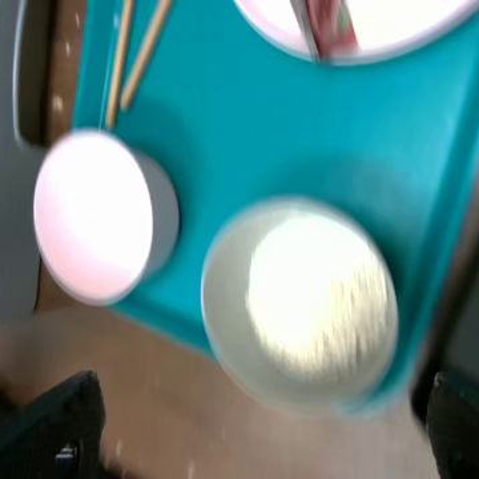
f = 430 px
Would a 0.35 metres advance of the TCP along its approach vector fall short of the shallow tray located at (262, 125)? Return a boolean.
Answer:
false
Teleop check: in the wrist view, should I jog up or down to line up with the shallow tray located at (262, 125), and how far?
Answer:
0.019 metres up
